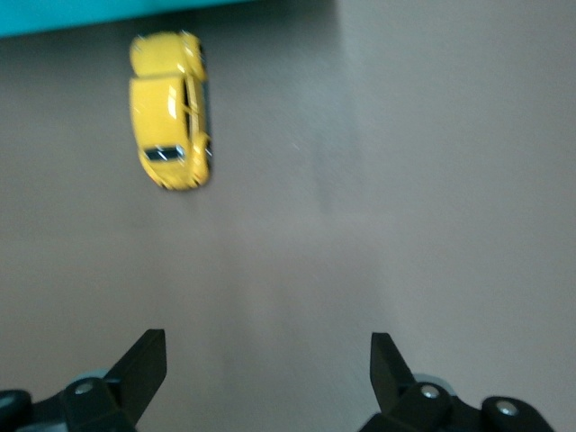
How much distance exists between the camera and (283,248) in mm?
252

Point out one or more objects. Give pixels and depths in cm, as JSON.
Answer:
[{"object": "yellow beetle car", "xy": [170, 112], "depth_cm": 22.3}]

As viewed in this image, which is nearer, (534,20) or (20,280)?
(534,20)

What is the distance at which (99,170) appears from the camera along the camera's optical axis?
10.25 inches

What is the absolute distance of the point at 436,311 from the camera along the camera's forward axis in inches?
9.66

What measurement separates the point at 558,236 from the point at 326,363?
184 millimetres

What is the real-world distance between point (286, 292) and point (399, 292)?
80mm

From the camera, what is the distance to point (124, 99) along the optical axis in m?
0.257

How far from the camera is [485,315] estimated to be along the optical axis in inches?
9.56

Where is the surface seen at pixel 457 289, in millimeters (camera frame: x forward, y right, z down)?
(244, 117, 49)

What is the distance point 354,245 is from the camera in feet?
0.814

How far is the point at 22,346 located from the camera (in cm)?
27.1

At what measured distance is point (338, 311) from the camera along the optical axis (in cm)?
25.1

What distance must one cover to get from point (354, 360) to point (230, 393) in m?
0.095

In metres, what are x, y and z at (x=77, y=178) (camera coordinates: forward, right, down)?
(0.262, -0.161, -0.031)

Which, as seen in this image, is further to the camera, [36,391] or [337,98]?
[36,391]

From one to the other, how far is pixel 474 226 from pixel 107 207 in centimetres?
26.7
